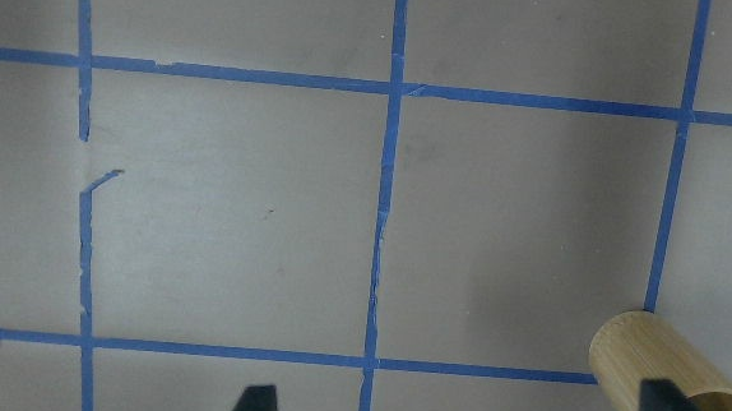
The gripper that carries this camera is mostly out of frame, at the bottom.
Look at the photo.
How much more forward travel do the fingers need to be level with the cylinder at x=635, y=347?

Estimated 296 millimetres.

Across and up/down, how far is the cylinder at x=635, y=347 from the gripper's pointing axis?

Move 164 millimetres to the right and 106 millimetres down.

